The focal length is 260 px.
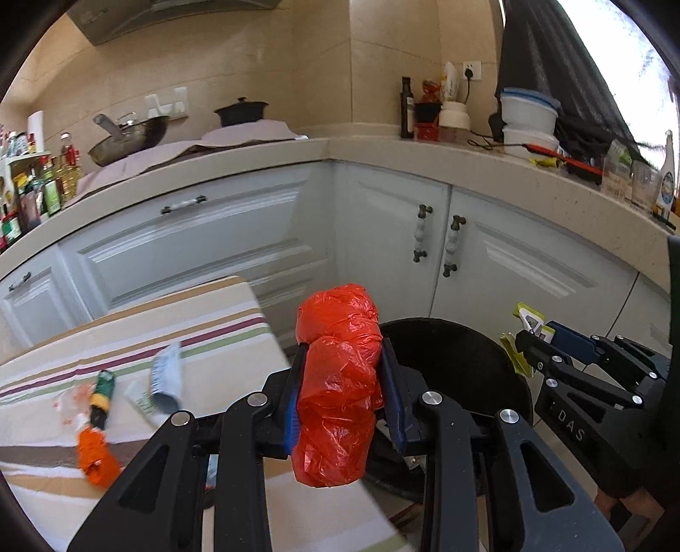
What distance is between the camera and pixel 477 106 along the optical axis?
703mm

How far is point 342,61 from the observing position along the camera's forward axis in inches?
24.61

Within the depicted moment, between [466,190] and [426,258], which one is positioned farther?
[426,258]

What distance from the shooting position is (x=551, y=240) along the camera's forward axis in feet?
0.90

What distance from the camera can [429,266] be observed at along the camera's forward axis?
512 mm

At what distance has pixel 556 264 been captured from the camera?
27.9cm

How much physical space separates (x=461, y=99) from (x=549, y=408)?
1.07 m

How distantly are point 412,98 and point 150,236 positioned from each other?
0.90 metres

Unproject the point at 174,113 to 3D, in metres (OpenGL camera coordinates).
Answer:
(-0.679, 0.687, -0.703)

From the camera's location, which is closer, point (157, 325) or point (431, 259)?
point (157, 325)

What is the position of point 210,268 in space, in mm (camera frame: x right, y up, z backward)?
(-365, 46, -645)

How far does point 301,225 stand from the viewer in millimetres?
739

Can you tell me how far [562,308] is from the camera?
0.28 m

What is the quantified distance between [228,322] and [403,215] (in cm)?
40.7

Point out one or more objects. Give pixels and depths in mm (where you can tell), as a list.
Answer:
- pale blue crumpled wrapper [167,377]: 189 mm
- orange packet [95,458]
- cluttered beige counter [468,158]: 323 mm
- crumpled red plastic bag [338,381]: 91 mm
- black trash bin [468,360]: 364 mm
- striped tablecloth [127,339]: 255 mm

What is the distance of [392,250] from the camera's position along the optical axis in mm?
603

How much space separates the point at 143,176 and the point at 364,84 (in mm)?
699

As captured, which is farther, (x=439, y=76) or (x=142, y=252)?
(x=439, y=76)
